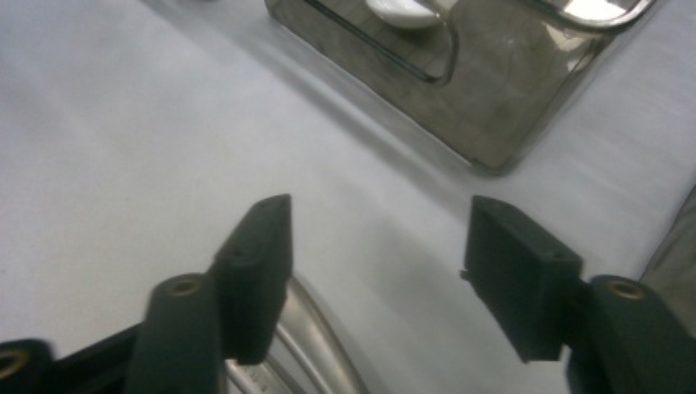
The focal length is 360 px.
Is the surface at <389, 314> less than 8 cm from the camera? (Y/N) N
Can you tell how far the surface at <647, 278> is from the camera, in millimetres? 126 mm
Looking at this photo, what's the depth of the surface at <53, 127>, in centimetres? 17 cm
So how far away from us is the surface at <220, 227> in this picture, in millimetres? 148 mm
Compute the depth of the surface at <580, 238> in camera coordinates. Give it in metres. 0.13 m
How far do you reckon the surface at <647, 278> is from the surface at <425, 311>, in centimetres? 8 cm
